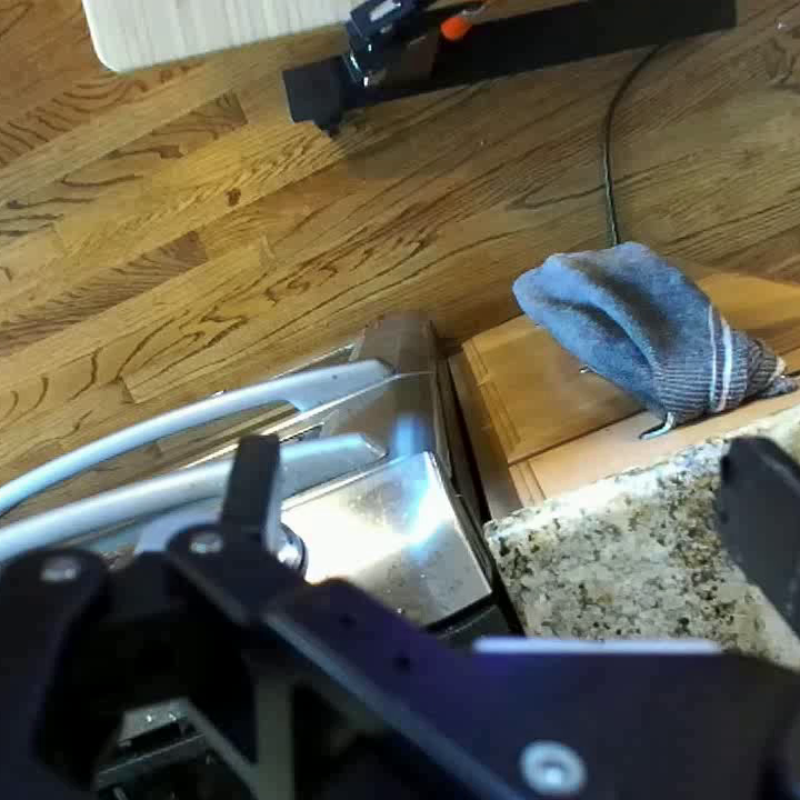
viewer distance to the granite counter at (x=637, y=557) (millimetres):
504
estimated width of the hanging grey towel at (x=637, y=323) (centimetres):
10
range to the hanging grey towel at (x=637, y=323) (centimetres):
65
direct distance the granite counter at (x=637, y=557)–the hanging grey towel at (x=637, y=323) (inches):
9
